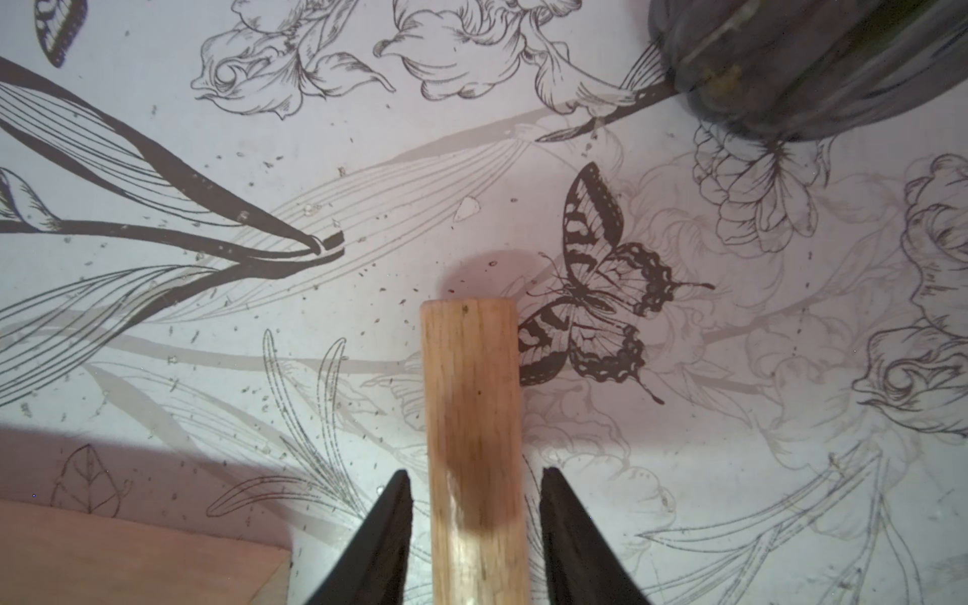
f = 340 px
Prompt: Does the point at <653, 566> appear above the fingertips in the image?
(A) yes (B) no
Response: B

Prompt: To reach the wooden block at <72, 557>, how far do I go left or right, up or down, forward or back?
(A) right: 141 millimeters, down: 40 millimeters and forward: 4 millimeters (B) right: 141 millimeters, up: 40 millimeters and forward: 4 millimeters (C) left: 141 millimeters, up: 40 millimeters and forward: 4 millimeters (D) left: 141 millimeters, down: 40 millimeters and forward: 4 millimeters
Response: D

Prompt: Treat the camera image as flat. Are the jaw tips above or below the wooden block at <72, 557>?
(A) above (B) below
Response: A

